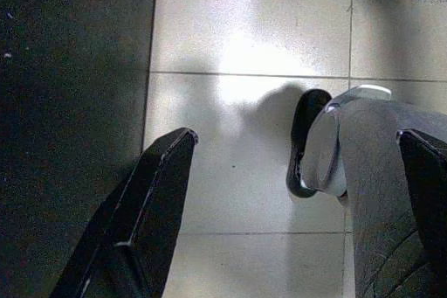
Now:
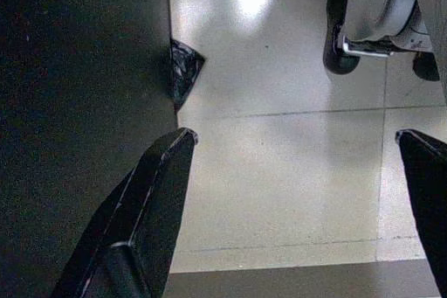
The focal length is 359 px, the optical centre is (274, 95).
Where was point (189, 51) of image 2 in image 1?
hidden
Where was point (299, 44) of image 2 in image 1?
[264, 166]
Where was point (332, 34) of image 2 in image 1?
[295, 160]
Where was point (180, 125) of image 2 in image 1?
hidden
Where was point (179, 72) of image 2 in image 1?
hidden
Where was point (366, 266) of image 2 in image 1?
out of view
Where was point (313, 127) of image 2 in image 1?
[275, 248]
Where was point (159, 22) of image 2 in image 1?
[133, 141]
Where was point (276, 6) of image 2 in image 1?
[245, 130]
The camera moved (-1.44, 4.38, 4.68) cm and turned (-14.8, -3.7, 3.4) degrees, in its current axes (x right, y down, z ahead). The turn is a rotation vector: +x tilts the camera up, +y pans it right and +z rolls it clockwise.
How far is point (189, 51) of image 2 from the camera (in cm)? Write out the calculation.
Same point in image 1: hidden, so can't triangulate
Depth by eye ~ 58.6 cm
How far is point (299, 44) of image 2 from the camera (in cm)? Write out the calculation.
Same point in image 1: (264, 166)
Lens distortion: small
Without the rotation = (264, 166) rotated by (14.8, 3.7, -3.4) degrees = (289, 72)
Parallax in y = 72 - 44 = 28 px
Pixels from centre = 72 - 95 = -23 px
Depth = (focal length * move down - pixels from centre * move ahead) / parallax = (359 * 4.38 - (-23) * 4.68) / 28 = (1572.42 - (-107.64)) / 28 = 1680.06 / 28 = 60.0 cm
